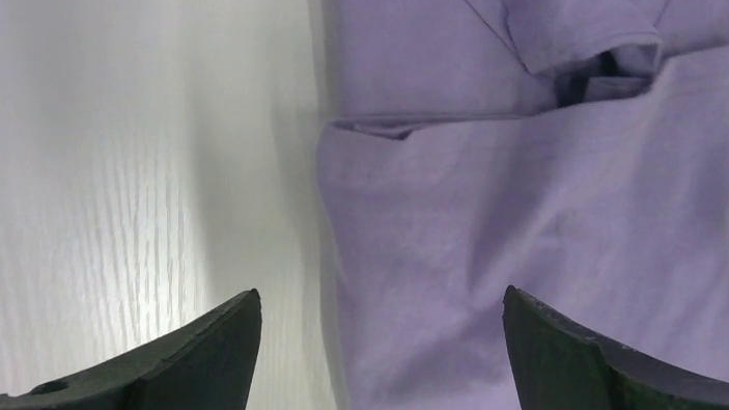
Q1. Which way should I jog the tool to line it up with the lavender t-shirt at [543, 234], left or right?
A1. Right.

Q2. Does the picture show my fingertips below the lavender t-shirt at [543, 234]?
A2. Yes.

